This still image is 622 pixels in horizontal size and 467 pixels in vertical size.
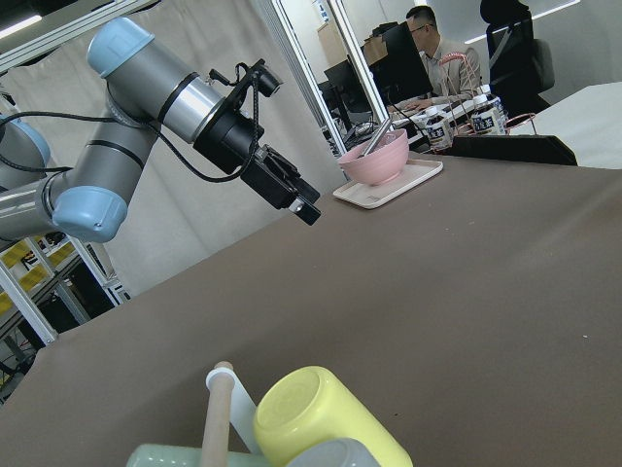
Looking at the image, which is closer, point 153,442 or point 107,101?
point 107,101

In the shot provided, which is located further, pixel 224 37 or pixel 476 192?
pixel 224 37

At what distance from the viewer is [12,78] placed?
1.718 m

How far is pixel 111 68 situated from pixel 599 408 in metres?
0.558

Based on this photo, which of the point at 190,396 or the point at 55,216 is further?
the point at 190,396

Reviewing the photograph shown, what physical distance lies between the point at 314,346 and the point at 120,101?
394mm

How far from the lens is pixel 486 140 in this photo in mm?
991

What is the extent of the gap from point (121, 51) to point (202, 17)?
1.524 meters

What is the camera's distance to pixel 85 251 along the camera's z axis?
1.840m

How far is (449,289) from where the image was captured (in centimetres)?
59.0

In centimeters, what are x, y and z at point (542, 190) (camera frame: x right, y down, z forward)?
(37.2, -6.8, 72.5)

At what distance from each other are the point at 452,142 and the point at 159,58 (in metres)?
0.896

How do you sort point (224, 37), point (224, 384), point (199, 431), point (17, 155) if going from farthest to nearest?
point (224, 37) → point (17, 155) → point (199, 431) → point (224, 384)

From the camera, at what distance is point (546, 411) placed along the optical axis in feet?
1.193

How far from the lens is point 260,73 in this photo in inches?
19.82

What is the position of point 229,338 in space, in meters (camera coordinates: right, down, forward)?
(-0.141, 0.181, 0.770)

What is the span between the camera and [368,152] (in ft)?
4.018

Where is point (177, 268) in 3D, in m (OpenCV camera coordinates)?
(-0.579, 0.154, 1.930)

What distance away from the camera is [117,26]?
48.6 centimetres

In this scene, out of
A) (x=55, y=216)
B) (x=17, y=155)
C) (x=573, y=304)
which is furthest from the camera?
(x=17, y=155)

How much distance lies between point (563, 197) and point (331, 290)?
15.01 inches

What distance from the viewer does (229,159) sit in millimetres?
522

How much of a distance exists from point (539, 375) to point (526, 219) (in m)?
0.324
